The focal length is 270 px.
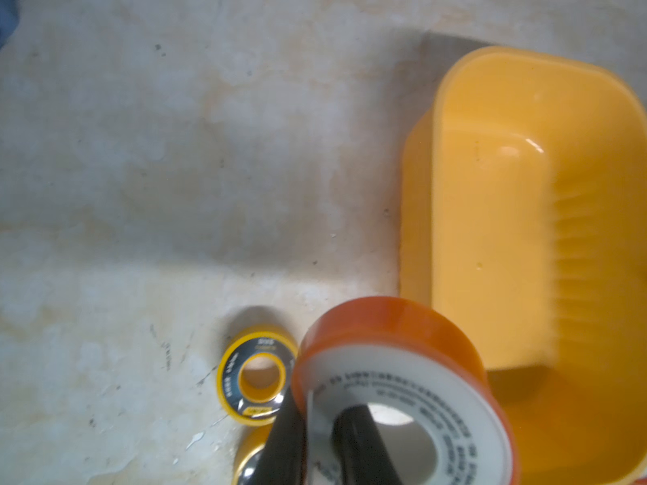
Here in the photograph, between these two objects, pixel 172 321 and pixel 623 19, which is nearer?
pixel 172 321

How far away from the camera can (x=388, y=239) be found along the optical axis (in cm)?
21.0

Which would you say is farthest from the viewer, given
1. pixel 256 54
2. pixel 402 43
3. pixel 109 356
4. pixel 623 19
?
pixel 623 19

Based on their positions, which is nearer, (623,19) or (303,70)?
(303,70)

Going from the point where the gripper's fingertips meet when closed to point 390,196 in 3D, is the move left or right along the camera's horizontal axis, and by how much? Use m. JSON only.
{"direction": "right", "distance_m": 0.050}

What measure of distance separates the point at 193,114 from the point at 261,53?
0.067m

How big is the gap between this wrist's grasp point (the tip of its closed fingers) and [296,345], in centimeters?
10.3

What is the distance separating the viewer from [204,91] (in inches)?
7.64

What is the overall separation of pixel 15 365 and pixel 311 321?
18.0cm

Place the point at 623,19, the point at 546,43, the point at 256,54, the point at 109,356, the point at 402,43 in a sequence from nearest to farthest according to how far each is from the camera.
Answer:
the point at 109,356
the point at 256,54
the point at 402,43
the point at 546,43
the point at 623,19

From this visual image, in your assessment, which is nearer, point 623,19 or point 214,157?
point 214,157

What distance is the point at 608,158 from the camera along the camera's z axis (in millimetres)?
189

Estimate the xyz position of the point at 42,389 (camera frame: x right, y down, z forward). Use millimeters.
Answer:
(-170, 84, 167)

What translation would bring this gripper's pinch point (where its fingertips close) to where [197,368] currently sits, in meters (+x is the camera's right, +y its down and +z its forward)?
(-0.086, 0.028, 0.087)

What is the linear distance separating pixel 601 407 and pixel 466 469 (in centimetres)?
20.1

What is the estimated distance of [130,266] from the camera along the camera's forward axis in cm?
17.9

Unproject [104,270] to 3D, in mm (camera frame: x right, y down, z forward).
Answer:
(-140, 17, 177)

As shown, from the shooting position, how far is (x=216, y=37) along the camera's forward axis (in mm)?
198

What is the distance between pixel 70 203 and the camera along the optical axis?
17.5 cm

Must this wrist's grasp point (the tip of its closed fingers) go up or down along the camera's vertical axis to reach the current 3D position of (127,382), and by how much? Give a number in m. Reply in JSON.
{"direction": "down", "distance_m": 0.033}

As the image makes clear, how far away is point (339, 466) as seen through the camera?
6.8 cm

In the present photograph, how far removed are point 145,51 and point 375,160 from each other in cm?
17.6

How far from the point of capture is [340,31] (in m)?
0.215

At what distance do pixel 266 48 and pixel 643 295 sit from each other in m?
0.304

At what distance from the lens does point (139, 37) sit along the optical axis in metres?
0.189

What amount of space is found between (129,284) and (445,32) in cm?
30.6

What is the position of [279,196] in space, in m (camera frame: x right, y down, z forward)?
(-0.032, -0.031, 0.199)
